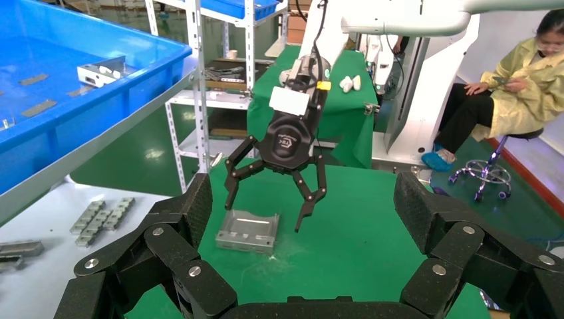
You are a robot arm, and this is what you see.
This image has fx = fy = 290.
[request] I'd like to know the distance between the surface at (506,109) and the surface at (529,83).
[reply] Roughly 17 cm
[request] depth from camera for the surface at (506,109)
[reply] Roughly 161 cm
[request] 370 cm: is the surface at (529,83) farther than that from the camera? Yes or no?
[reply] No
